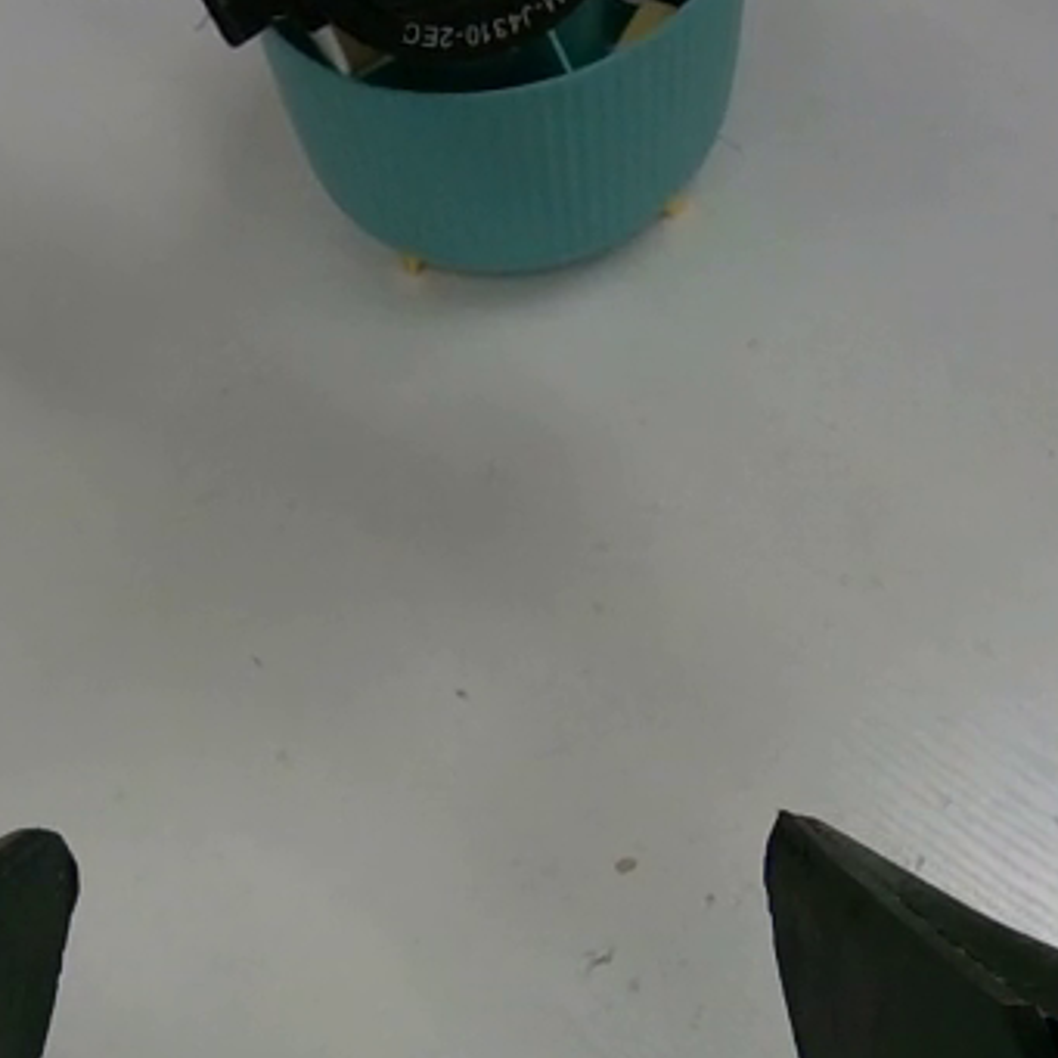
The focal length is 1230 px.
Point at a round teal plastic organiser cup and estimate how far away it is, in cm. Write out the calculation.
Pixel: (538, 175)
Opposite edges: (313, 171), (730, 87)
Size in the image = √((730 - 313)² + (171 - 87)²) = 425 px
Physical size ≈ 12.9 cm
Depth = focal length × physical size / size in the image = 1230 × 12.9 / 425 = 37.3 cm
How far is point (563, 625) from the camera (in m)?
0.37
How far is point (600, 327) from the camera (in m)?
0.40
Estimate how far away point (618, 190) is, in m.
0.36
